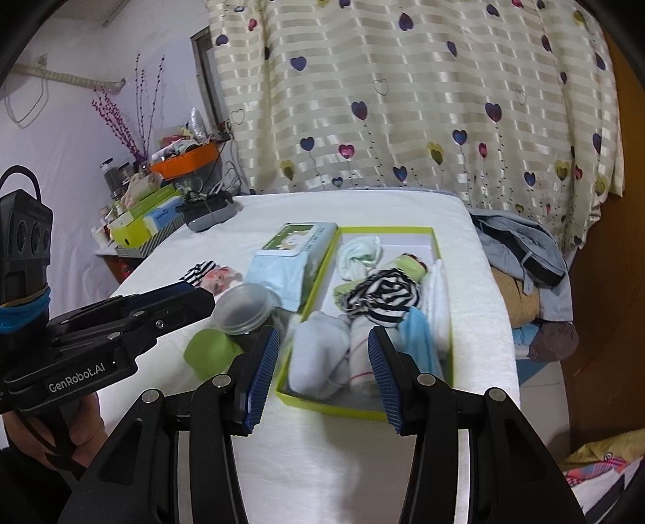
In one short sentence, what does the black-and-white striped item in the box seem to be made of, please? It seems to be made of fabric.
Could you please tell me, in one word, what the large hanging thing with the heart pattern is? Curtain
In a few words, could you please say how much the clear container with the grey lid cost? Sorry, I can't tell its price.
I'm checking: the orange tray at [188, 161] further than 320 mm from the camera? yes
